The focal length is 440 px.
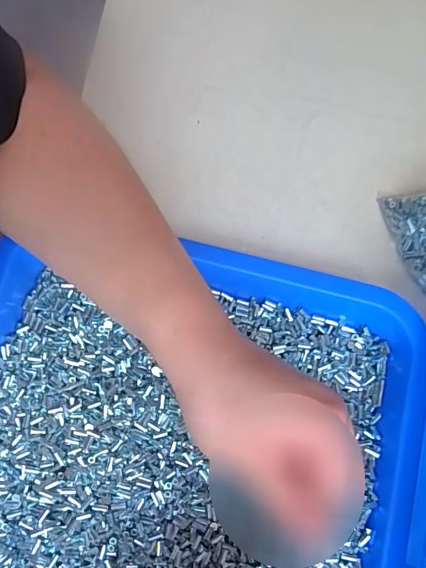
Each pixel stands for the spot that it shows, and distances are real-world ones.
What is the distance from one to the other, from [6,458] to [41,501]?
0.133ft

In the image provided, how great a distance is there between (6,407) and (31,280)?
94mm

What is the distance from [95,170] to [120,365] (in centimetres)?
12.0

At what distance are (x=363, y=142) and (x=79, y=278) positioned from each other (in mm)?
269

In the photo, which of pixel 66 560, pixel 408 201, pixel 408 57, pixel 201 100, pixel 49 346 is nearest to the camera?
pixel 66 560

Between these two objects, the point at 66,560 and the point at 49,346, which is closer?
the point at 66,560

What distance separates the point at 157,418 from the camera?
275 mm

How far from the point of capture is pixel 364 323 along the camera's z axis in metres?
0.324

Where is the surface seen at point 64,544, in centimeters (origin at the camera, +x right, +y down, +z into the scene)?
(-8.8, 15.4, 22.3)

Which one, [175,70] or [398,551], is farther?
[175,70]

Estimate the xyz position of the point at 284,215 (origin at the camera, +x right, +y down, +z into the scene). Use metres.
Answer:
(0.052, -0.046, 0.373)

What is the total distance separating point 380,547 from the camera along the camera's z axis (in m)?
0.252

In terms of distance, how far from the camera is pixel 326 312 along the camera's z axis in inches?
12.82

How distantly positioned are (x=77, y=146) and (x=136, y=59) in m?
0.204

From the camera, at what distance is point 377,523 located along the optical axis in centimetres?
25.8

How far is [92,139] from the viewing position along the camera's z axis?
274 millimetres

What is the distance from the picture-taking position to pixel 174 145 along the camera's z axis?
39.3 centimetres

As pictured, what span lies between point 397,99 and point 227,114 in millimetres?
144

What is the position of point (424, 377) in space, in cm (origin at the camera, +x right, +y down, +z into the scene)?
(13.8, 6.6, 30.1)

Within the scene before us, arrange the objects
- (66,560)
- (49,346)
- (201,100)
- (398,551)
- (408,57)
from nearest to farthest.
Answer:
(66,560), (398,551), (49,346), (201,100), (408,57)

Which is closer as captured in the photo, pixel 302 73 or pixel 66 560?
pixel 66 560

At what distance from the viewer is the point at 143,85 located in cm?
42.9

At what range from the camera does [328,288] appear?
1.034ft
